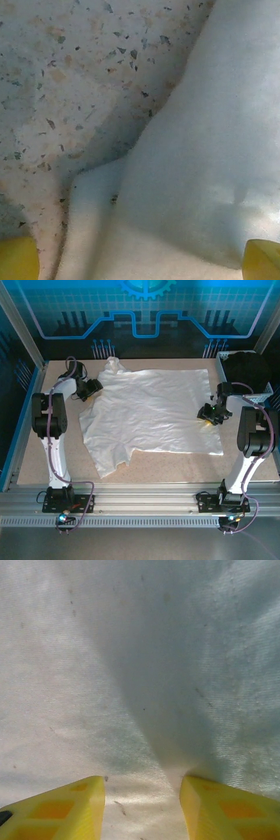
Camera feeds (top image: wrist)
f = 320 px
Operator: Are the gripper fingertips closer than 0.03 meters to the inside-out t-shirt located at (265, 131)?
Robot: No.
